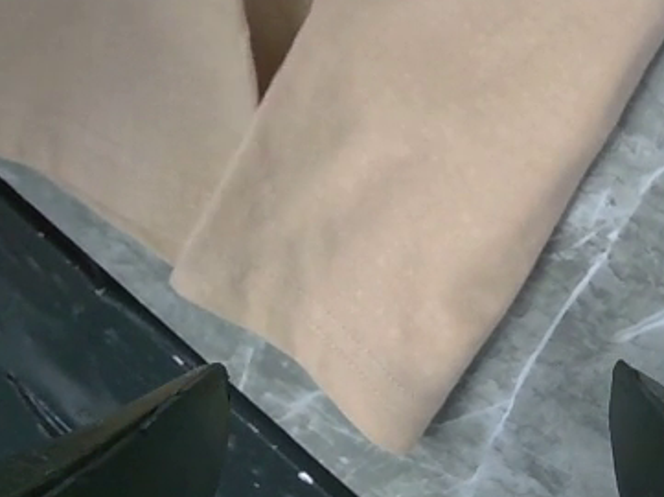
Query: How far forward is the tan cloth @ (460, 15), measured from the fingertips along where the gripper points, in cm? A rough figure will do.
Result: 10
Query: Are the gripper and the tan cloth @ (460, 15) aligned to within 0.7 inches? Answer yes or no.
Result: No.
